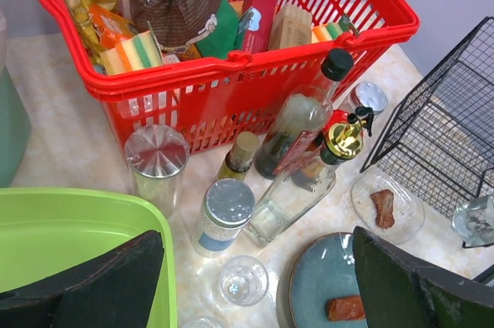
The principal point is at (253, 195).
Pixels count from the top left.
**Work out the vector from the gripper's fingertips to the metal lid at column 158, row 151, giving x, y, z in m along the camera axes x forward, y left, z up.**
[0.208, 0.106, 0.068]

